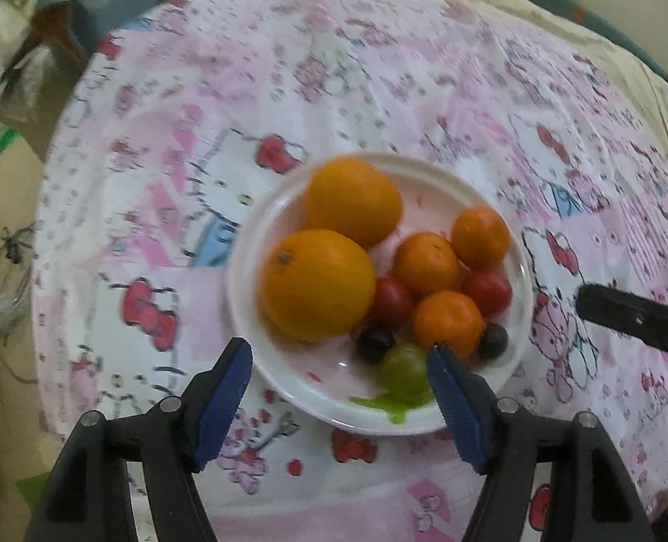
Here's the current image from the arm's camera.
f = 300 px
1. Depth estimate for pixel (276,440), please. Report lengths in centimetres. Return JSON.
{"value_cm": 14.8}
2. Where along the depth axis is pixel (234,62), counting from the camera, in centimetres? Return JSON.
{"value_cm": 27.9}
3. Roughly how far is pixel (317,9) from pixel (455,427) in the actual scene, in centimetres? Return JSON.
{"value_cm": 48.0}
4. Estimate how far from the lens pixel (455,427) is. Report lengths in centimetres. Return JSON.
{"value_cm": 7.9}
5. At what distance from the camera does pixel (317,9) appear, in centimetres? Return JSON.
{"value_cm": 30.7}
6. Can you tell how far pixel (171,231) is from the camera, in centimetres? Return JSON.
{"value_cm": 18.5}
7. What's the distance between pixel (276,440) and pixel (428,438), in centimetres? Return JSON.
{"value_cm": 9.0}
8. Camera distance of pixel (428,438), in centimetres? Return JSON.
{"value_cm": 15.6}
